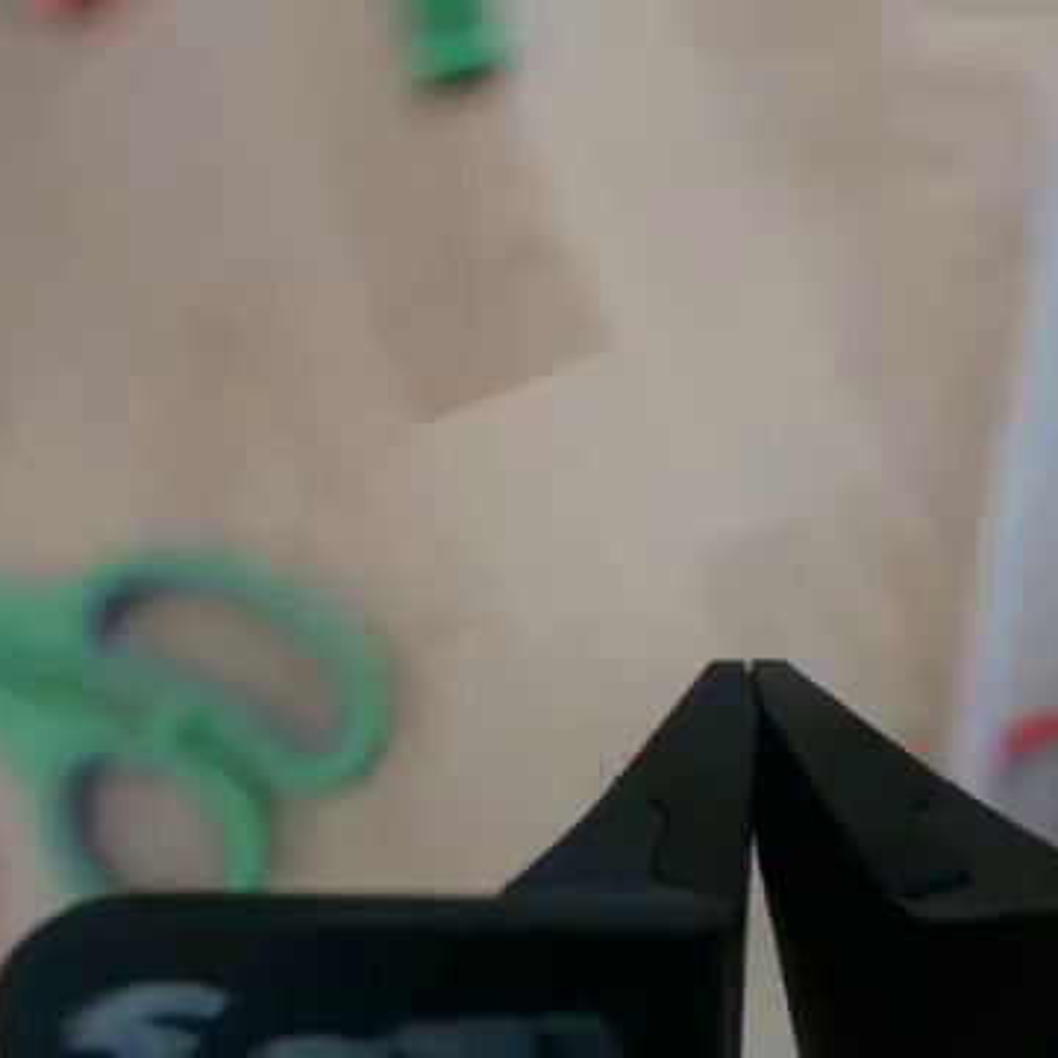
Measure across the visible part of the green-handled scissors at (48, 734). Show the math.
Real size ≈ 5.8 cm
Edges: (46, 584), (50, 866)
Size in pixels = √((50 - 46)² + (866 - 584)²) = 282 px
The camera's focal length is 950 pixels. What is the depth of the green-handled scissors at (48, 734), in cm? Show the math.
Distance = focal length · real size / size in pixels = 950 · 5.8 / 282 = 19.5 cm
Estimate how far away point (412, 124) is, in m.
0.225
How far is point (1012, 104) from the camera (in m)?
0.224
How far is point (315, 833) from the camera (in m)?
0.192
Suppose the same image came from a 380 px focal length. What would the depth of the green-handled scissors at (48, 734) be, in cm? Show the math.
Distance = focal length · real size / size in pixels = 380 · 5.8 / 282 = 7.8 cm
